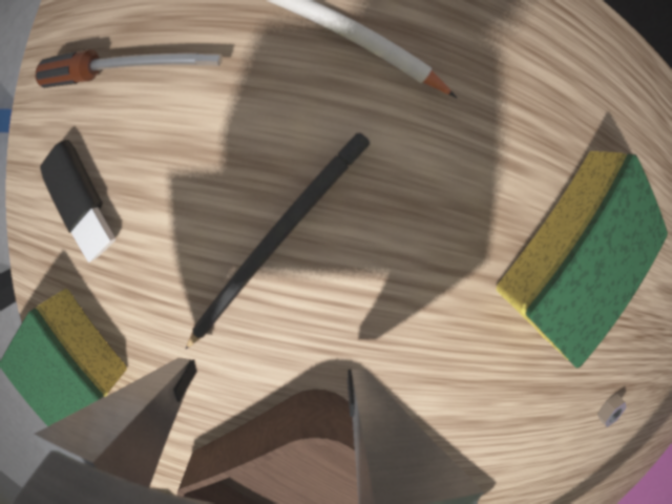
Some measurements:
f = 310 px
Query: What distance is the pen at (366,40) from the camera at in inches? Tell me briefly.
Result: 3.9 in.
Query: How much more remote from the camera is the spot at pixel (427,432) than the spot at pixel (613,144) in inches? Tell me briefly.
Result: It's 1.9 in farther away.
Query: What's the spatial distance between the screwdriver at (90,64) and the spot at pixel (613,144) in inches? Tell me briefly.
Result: approx 10.5 in
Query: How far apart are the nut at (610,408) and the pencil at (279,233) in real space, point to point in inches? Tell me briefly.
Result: Around 11.7 in.
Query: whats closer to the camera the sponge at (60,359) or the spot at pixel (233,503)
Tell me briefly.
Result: The sponge at (60,359), I think.
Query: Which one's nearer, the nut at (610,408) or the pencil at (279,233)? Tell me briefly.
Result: The nearer one is the pencil.
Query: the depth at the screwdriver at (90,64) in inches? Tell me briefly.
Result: It's 3.5 in away.
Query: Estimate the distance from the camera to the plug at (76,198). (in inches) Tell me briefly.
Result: Around 4.1 in.
